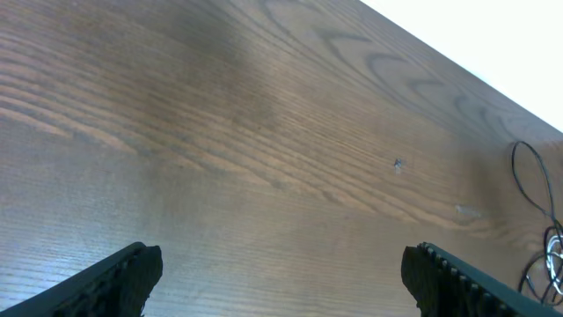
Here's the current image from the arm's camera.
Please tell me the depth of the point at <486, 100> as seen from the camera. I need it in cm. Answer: The depth is 64.3 centimetres.
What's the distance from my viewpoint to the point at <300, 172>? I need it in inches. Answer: 15.4 inches or so.
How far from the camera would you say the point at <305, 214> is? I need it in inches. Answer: The point at <305, 214> sits about 15.3 inches away.
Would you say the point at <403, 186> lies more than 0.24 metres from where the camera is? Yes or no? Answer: Yes.
